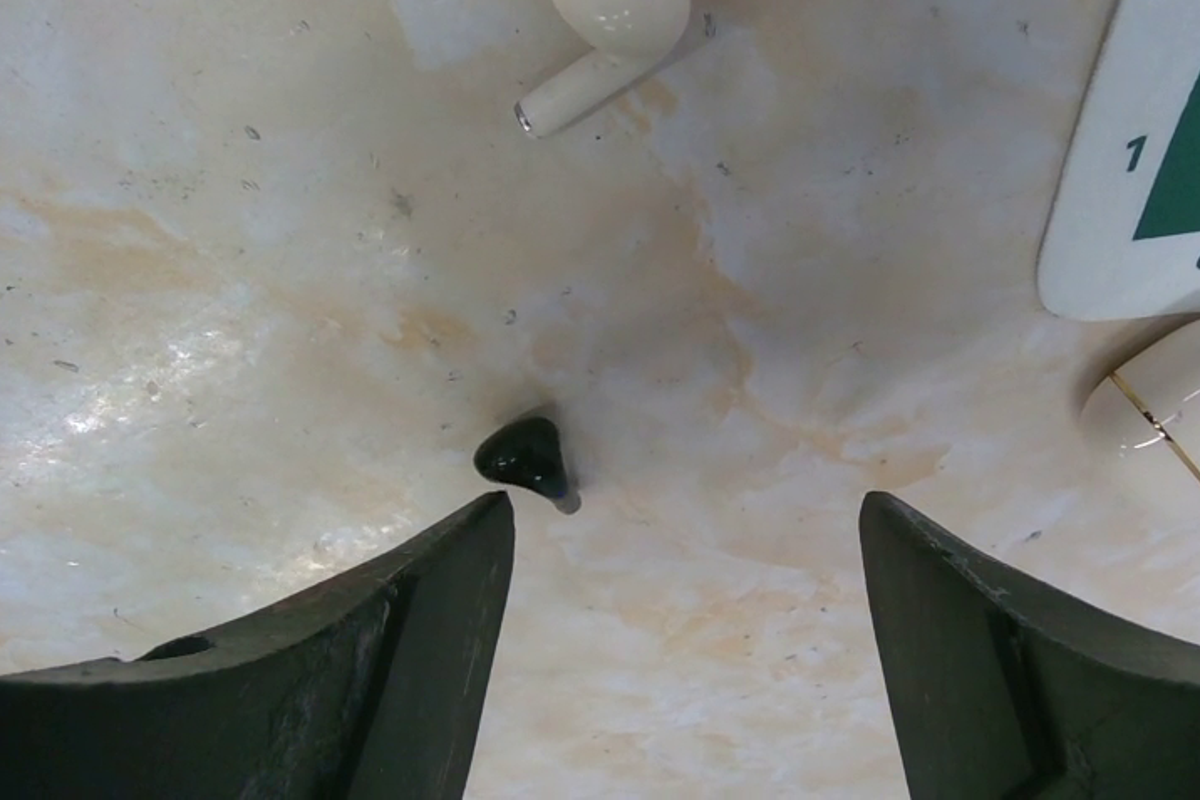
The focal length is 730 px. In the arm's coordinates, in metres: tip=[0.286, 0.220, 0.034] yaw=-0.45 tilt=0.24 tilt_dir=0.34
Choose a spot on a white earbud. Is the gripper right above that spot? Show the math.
White earbud: pixel (639, 44)
Where the gripper would land: (675, 445)
Gap right in the picture ~ -0.005 m
Gap up in the picture ~ 0.085 m
Picture right, in the arm's axes = (cos(yaw), sin(yaw)) = (cos(-0.45), sin(-0.45)) = (0.900, -0.435)
Picture up, in the arm's axes = (-sin(yaw), cos(yaw)) = (0.435, 0.900)
Move = gap right * picture right + gap up * picture up = -0.005 * (0.900, -0.435) + 0.085 * (0.435, 0.900) = (0.032, 0.079) m
New position = tip + move = (0.286, 0.220) + (0.032, 0.079) = (0.318, 0.299) m
Length of the move = sqrt(0.032**2 + 0.079**2) = 0.085 m
Lined up (within 0.02 m)? 0.085 >= 0.02, so no
